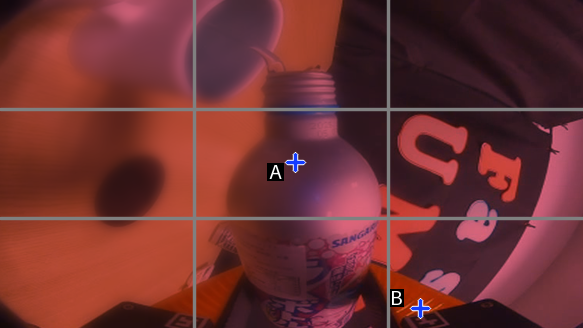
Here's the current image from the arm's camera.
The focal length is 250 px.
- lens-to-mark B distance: 8 centimeters.
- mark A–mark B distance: 9 centimeters.
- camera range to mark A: 9 centimeters.
